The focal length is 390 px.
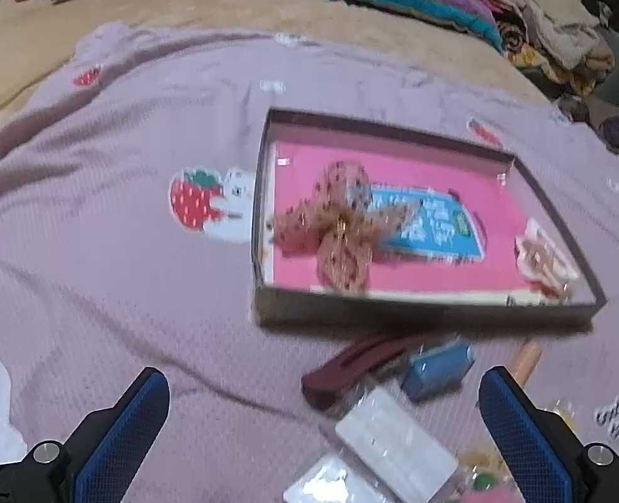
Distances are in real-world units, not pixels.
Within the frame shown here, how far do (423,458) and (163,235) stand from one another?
0.235 m

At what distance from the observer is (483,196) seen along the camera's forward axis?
400 mm

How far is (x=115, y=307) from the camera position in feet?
0.758

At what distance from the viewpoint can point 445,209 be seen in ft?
1.180

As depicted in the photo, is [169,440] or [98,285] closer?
[169,440]

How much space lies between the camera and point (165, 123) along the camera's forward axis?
36.8 centimetres

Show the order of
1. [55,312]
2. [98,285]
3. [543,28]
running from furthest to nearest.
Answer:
[543,28] > [98,285] > [55,312]

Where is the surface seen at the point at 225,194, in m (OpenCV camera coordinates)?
(-0.071, -0.049, 0.325)

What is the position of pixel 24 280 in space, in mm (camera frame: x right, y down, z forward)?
(-209, 18, 228)

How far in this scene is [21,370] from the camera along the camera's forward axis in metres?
0.188

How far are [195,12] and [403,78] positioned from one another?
0.515m

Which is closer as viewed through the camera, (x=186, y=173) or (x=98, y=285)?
(x=98, y=285)

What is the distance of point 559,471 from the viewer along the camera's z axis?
5.8 cm

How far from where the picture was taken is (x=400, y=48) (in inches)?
29.82

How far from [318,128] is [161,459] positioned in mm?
332

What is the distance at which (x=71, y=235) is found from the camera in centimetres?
26.5

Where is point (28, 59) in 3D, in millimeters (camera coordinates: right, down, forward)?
(-516, -357, 509)

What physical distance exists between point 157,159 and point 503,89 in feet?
2.456

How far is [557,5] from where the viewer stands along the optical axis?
1.304 metres

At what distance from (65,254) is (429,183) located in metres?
0.348

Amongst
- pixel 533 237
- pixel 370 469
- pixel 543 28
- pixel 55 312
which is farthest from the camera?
pixel 543 28

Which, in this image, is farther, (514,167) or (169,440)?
(514,167)

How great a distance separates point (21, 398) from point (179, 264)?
147mm
